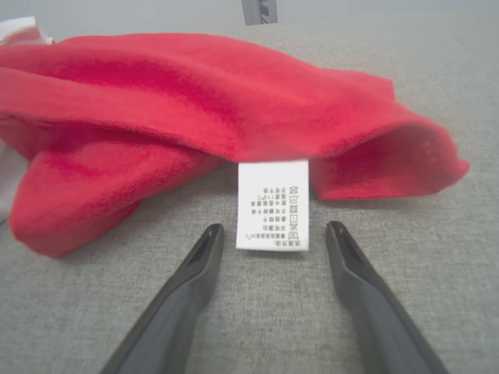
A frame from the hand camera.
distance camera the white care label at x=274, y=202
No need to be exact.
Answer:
Approx. 9 cm
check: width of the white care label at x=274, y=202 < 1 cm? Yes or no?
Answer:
No
